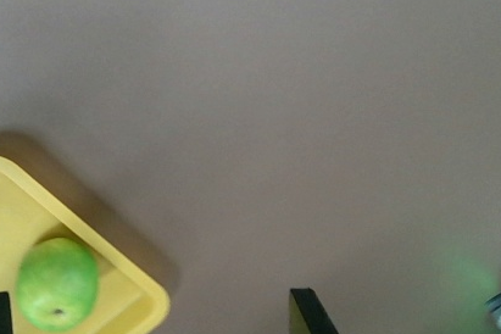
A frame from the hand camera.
The left/right displacement of the green apple relative to the tool tip is 0.10 m left.
